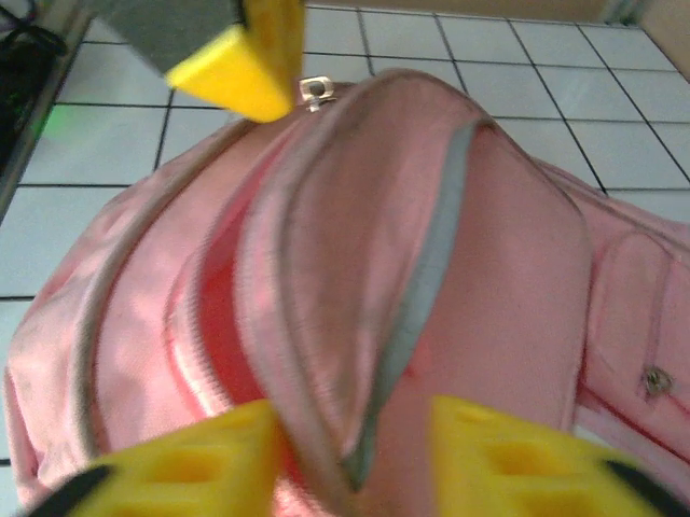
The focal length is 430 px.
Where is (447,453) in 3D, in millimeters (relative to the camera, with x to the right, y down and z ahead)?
(18, 34, 76)

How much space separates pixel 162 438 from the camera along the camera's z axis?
0.07 metres

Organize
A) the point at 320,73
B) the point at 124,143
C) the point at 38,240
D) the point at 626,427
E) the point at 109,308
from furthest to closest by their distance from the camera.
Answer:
the point at 320,73
the point at 124,143
the point at 38,240
the point at 626,427
the point at 109,308

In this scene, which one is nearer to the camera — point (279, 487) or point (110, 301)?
point (279, 487)

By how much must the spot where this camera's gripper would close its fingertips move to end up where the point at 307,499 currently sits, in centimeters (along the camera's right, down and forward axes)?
(-1.0, 1.4, -0.6)

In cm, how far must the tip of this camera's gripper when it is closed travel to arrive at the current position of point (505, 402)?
9.6

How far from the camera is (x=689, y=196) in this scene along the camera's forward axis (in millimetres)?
402

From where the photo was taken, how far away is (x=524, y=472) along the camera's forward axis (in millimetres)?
72

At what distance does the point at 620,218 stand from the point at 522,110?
23.4 centimetres

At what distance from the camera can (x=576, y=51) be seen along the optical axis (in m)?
0.53

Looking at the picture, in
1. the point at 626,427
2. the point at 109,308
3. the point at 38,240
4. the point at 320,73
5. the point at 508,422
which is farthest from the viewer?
the point at 320,73

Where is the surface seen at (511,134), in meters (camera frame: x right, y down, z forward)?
(0.167, -0.129, 0.425)

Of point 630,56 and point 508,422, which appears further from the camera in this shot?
point 630,56

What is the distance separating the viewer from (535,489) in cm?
5.7

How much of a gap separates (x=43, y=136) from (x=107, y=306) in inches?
12.57

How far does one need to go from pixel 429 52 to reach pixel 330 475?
509 millimetres

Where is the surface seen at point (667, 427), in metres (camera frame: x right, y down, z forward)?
(0.144, 0.073, 0.187)

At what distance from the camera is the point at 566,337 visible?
0.637 feet

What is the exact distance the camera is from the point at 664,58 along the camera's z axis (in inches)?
21.46

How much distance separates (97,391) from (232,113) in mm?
331

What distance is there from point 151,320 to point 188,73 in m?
0.08

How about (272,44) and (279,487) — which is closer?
(279,487)

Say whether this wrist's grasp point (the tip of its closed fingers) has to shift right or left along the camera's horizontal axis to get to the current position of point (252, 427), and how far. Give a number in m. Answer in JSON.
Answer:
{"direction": "left", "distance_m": 0.019}

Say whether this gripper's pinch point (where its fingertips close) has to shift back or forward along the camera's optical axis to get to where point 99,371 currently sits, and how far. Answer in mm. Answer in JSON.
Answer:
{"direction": "forward", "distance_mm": 24}

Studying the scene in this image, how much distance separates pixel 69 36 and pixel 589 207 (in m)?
0.51

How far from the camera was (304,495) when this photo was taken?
0.284ft

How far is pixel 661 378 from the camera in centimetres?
20.1
